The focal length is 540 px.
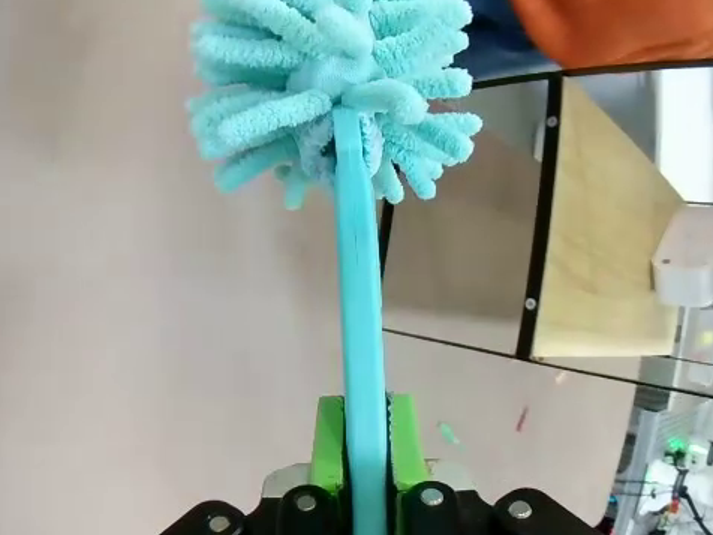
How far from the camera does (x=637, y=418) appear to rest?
1.775m

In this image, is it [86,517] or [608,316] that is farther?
[608,316]

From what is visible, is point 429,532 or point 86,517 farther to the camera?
point 86,517

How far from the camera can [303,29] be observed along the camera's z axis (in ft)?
0.432

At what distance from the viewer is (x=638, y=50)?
559 millimetres

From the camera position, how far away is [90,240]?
0.302m

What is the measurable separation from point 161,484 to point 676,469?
204.9 centimetres

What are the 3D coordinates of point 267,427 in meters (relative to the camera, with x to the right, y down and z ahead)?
(-0.069, 0.123, 0.402)

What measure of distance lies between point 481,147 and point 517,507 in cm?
50.6

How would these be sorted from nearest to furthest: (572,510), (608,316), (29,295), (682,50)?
(29,295)
(608,316)
(682,50)
(572,510)

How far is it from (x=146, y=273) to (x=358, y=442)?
9.90 inches

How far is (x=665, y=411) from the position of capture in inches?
66.90

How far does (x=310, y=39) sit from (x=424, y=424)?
463mm

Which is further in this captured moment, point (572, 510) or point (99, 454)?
point (572, 510)

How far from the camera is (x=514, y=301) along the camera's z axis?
2.064 feet

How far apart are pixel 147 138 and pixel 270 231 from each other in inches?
4.47

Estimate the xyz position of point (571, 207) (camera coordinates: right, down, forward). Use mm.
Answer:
(155, -44, 370)

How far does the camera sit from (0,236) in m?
0.264

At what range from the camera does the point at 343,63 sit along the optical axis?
5.39 inches

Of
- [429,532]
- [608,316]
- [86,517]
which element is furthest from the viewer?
[608,316]

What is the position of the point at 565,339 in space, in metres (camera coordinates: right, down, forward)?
(0.154, 0.052, 0.379)

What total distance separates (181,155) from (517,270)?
1.397 feet

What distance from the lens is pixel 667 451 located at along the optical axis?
1.943m
